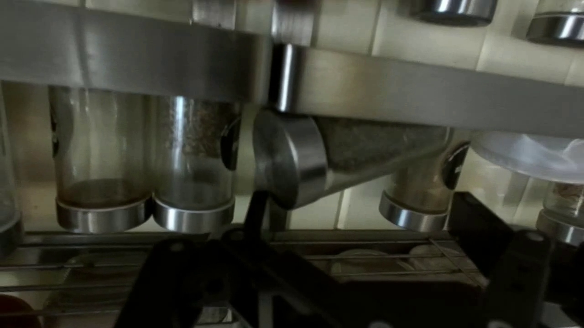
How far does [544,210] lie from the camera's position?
0.803 feet

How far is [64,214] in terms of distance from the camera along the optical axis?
158 millimetres

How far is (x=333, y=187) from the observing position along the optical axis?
0.492ft

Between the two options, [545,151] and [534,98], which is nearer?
[534,98]

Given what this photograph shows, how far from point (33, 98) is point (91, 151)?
0.06 metres

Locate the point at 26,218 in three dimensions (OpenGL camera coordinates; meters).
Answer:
(-0.159, -0.031, -0.199)

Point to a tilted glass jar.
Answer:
(348, 152)

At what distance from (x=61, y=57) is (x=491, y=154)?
0.686 ft

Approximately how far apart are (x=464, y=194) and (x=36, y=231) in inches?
9.38

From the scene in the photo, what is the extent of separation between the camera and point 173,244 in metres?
0.11

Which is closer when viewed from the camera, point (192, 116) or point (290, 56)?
point (290, 56)

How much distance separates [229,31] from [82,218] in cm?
11.3

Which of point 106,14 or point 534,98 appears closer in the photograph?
point 106,14

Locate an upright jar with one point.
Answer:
(195, 159)

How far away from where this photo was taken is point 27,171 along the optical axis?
0.622 ft

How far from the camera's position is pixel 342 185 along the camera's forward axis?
154 mm

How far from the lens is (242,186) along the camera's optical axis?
22.2 centimetres

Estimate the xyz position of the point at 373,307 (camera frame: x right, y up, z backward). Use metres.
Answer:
(0.018, -0.032, -0.074)

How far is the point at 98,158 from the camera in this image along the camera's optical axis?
0.16 metres
